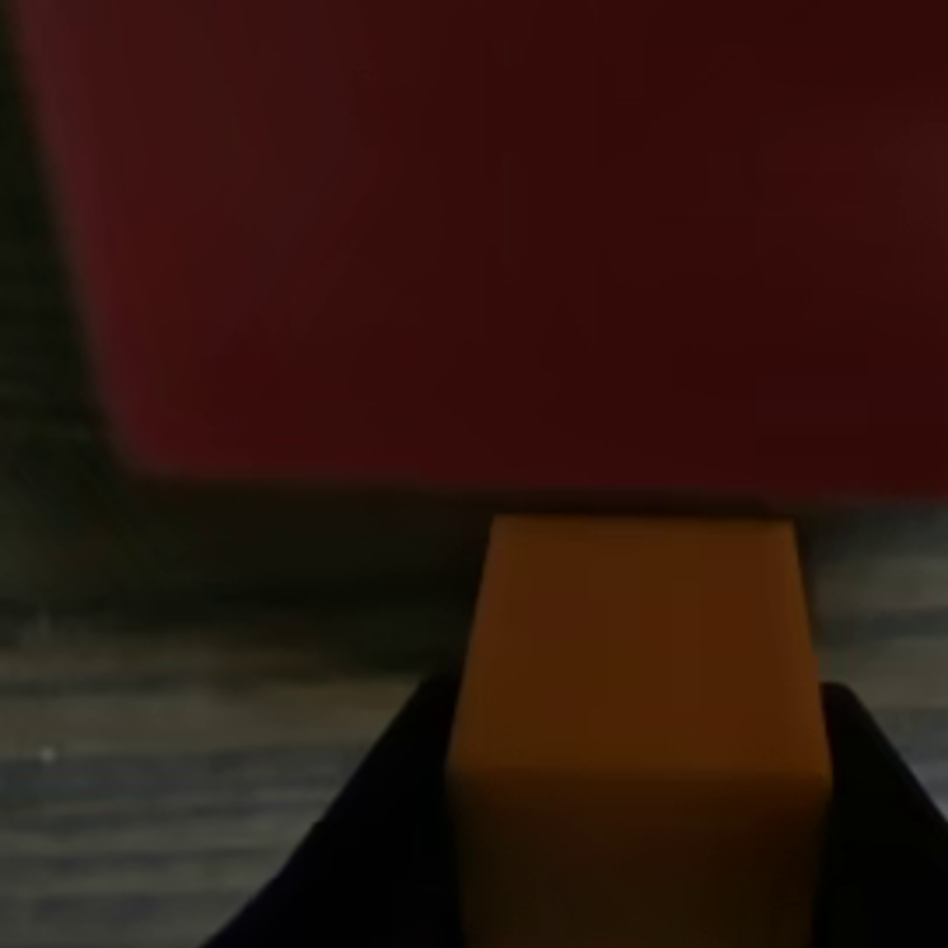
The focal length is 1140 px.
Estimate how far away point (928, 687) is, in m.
0.10
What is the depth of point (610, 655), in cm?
8.3
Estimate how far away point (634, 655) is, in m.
0.08
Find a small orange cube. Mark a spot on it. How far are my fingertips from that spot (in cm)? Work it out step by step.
Where the fingertips would meet: pixel (621, 754), depth ≈ 9.6 cm
Small orange cube: pixel (634, 722), depth ≈ 7.8 cm
Ahead = object depth − fingertip depth = 7.8 − 9.6 = -1.8 cm
Right of the fingertips ≈ 0.1 cm
Down from the fingertips ≈ -0.9 cm
Distance = √(ahead² + right² + down²) = √((-1.8)² + 0.1² + (-0.9)²) = 2.0 cm
